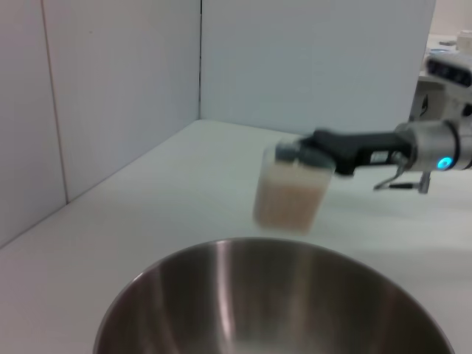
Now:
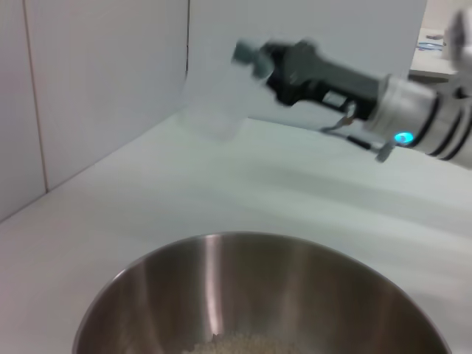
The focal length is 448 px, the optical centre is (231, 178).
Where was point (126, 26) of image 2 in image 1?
[141, 43]
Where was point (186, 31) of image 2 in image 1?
[198, 46]
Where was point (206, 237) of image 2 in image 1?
[218, 242]
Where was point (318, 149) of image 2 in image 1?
hidden
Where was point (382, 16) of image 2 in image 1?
[388, 27]
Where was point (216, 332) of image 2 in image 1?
[228, 333]
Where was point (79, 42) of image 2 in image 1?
[97, 61]
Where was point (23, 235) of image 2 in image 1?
[46, 244]
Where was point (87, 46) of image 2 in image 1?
[104, 64]
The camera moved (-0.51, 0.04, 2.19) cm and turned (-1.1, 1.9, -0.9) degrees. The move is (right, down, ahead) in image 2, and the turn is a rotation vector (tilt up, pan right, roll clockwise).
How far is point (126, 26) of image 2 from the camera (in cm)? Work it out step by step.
Match in image 1: (141, 43)
Lens distortion: small
Corrected for the turn = (141, 43) rotated by (1.1, -1.9, 0.9) degrees = (127, 31)
Shift in y = 31 - 26 = 5 px, too small to triangulate
Depth ~ 63.1 cm
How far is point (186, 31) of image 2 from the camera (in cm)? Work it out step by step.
Match in image 1: (198, 46)
Lens distortion: small
Corrected for the turn = (198, 46) rotated by (1.1, -1.9, 0.9) degrees = (185, 36)
Shift in y = 36 - 31 = 5 px, too small to triangulate
Depth ~ 82.1 cm
